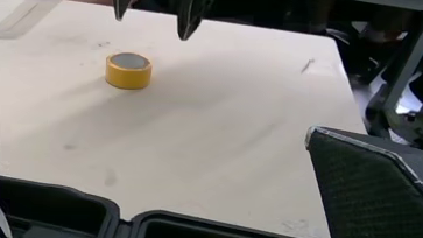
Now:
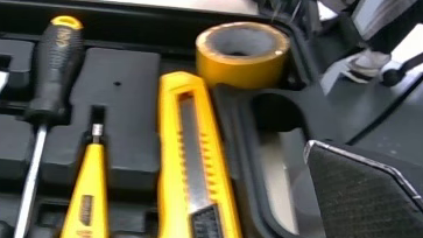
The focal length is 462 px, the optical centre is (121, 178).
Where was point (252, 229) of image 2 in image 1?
out of view
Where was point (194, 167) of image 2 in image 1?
out of view
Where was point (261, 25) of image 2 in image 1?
out of view
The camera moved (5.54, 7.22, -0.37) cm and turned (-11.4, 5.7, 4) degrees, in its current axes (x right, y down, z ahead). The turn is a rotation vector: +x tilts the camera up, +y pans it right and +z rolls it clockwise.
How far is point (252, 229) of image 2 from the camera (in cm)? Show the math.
In image 1: out of view, so can't triangulate
Depth by eye ≈ 16.9 cm
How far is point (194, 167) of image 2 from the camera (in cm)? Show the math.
In image 1: out of view, so can't triangulate
Depth by eye ≈ 19.1 cm
